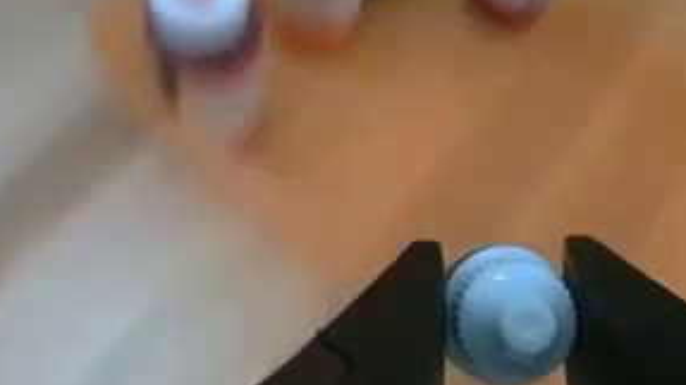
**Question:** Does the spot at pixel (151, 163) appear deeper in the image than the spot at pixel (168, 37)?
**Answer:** yes

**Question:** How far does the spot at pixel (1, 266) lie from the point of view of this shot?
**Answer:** approximately 0.277 meters

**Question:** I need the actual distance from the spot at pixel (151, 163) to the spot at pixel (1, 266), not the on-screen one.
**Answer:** approximately 0.059 meters

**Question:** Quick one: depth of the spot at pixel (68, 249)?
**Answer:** approximately 0.281 meters

